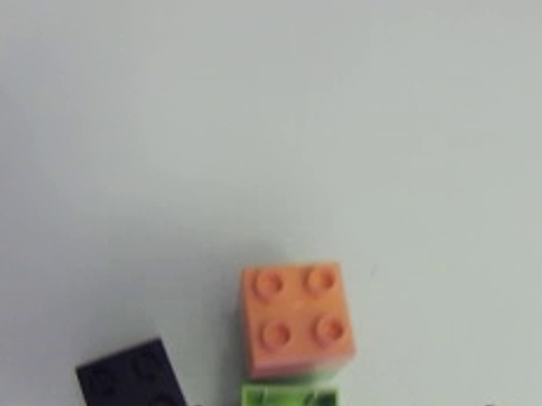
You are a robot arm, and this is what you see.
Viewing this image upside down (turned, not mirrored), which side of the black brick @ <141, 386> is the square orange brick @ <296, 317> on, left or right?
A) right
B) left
B
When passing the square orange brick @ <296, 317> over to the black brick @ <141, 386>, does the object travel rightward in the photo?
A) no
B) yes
A
